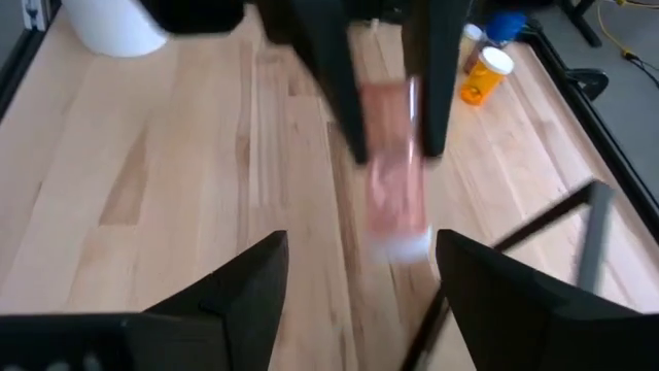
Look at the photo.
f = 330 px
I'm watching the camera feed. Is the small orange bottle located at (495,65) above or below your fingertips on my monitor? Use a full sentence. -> In the photo, the small orange bottle located at (495,65) is above the fingertips.
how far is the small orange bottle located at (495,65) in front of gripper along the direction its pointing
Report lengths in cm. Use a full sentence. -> Looking down the gripper's axis, the fingertips are behind the small orange bottle located at (495,65) by 35.5 cm.
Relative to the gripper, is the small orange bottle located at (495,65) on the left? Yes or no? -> no
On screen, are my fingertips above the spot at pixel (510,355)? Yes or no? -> Yes.
